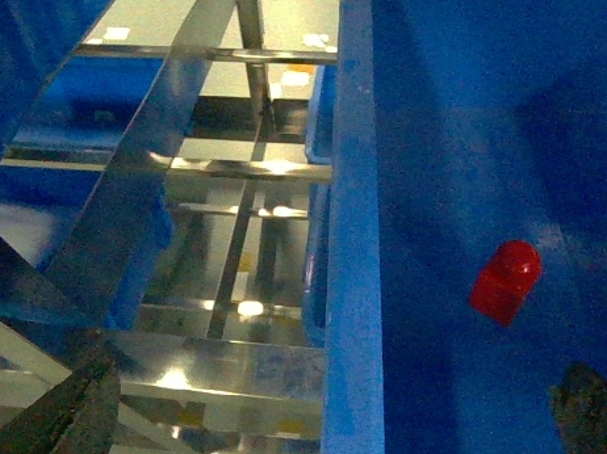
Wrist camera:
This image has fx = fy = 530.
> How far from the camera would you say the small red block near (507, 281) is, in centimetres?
The small red block near (507, 281) sits about 33.2 centimetres away.
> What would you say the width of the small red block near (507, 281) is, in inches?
1.2 inches or so.
